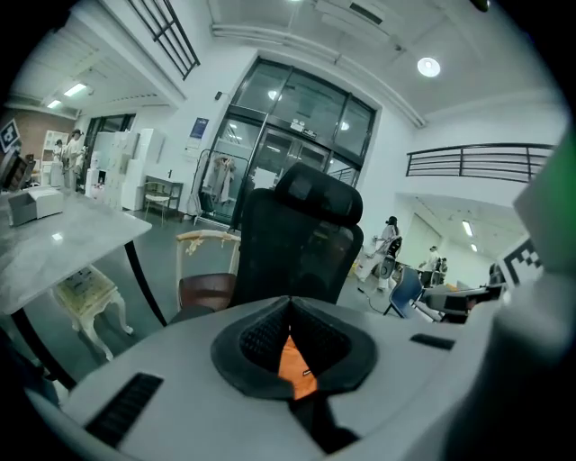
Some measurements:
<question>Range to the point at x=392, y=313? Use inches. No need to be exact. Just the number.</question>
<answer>65</answer>
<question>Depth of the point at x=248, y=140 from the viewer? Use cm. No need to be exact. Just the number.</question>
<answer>262</answer>
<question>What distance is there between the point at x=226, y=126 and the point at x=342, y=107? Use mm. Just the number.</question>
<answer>2973</answer>
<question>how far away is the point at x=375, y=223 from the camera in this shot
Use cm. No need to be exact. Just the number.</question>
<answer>299</answer>
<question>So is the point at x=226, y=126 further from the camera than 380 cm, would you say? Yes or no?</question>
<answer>no</answer>
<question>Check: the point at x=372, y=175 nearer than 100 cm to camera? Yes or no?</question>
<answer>no</answer>
